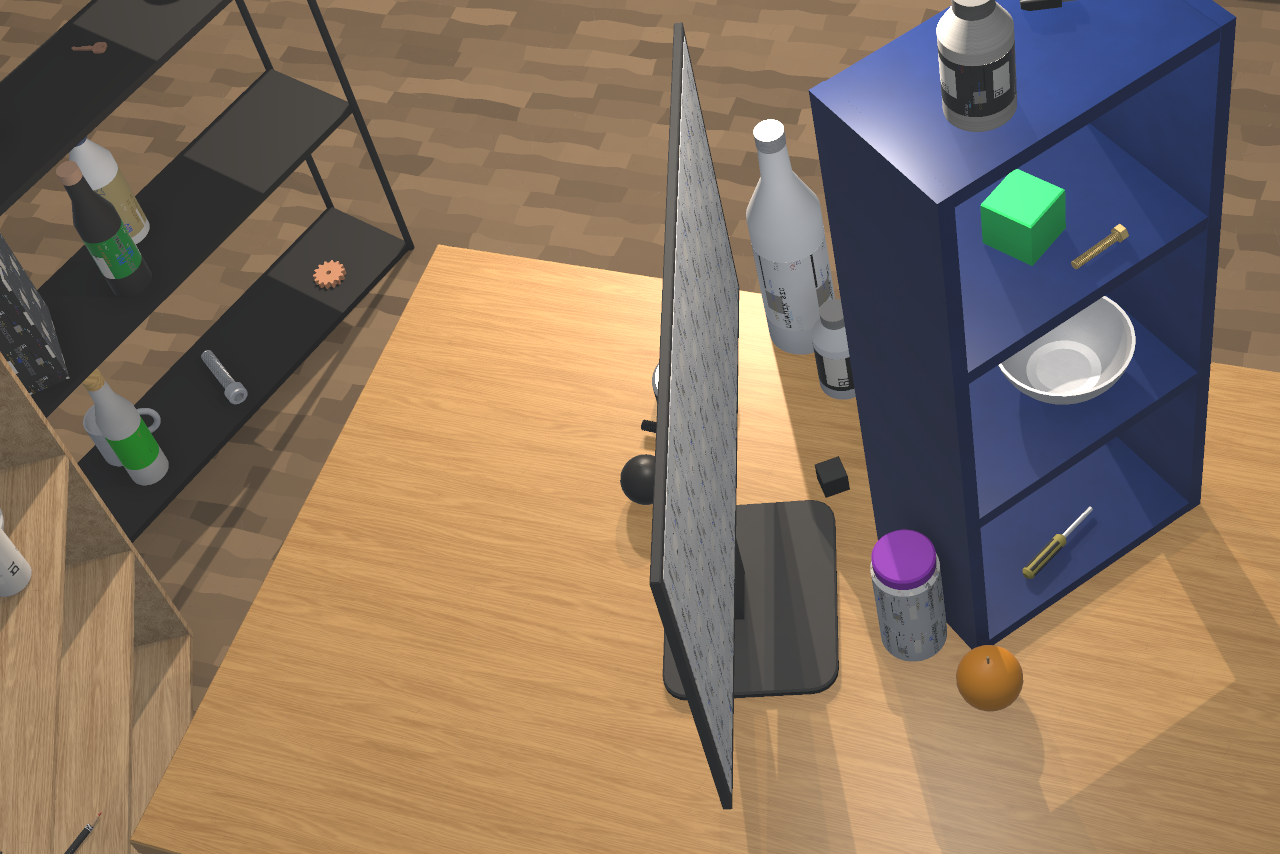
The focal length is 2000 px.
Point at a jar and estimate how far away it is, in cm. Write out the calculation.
Pixel: (908, 595)
Edges: (875, 601), (942, 590)
Span in pixels = √((942 - 875)² + (601 - 590)²) = 68 px
True span ≈ 6.2 cm
Distance = focal length × true span / span in pixels = 2000 × 6.2 / 68 = 182.4 cm
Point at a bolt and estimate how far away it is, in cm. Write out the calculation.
Pixel: (1101, 246)
Edges: (1075, 268), (1125, 228)
Span in pixels = √((1125 - 1075)² + (268 - 228)²) = 64 px
True span ≈ 5.3 cm
Distance = focal length × true span / span in pixels = 2000 × 5.3 / 64 = 165.6 cm
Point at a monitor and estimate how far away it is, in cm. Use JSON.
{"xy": [705, 482], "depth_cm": 168.2}
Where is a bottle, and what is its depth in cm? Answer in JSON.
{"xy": [787, 244], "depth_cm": 201.3}
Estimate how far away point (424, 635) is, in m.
2.024
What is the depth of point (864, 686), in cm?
190.0
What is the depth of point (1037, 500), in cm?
197.2
